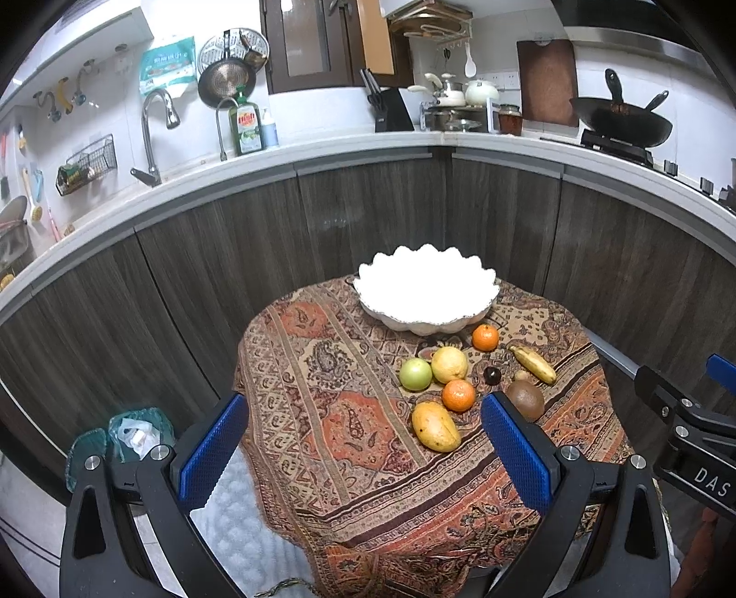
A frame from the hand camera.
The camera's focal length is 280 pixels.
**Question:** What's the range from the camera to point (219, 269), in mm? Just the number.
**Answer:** 605

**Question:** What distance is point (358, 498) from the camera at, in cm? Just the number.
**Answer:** 27.3

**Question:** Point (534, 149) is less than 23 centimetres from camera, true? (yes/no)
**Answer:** no

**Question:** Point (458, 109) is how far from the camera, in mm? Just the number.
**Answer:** 975

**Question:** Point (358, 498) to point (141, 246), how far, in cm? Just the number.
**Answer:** 64.9

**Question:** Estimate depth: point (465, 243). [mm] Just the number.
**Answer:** 803

